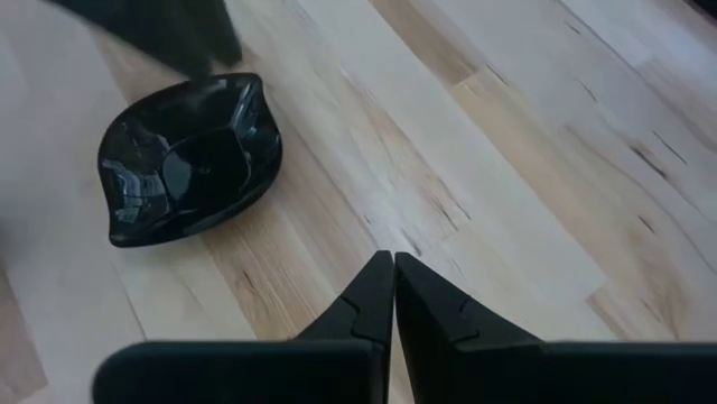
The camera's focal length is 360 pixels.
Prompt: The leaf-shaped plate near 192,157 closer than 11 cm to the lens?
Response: no

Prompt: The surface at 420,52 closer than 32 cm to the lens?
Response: yes

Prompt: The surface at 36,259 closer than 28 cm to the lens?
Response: yes

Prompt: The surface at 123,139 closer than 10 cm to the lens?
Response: no

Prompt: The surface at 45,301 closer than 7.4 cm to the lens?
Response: no

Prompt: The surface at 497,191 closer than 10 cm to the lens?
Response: no

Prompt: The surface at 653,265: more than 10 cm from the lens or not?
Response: yes

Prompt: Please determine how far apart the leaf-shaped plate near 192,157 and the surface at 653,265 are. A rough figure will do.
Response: 26 cm

